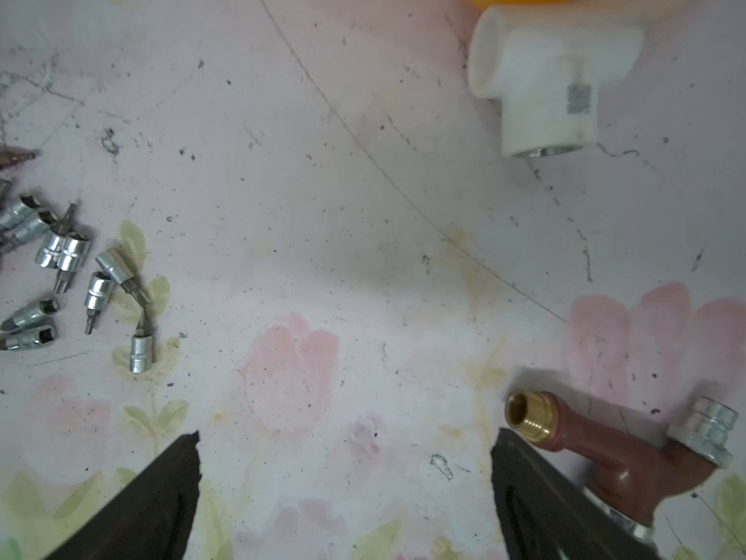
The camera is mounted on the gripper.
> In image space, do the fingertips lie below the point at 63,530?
No.
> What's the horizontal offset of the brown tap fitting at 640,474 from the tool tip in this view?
Centering the tool tip on the brown tap fitting at 640,474 calls for a sideways translation of 0.151 m to the right.
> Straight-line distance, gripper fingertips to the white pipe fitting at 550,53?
From the end effector fingertips to the white pipe fitting at 550,53 it is 0.157 m.
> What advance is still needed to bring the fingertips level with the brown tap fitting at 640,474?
Measured along the approach axis, the fingertips are short of the brown tap fitting at 640,474 by 0.041 m.
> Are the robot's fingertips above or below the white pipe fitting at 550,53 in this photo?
In the photo, the robot's fingertips are below the white pipe fitting at 550,53.
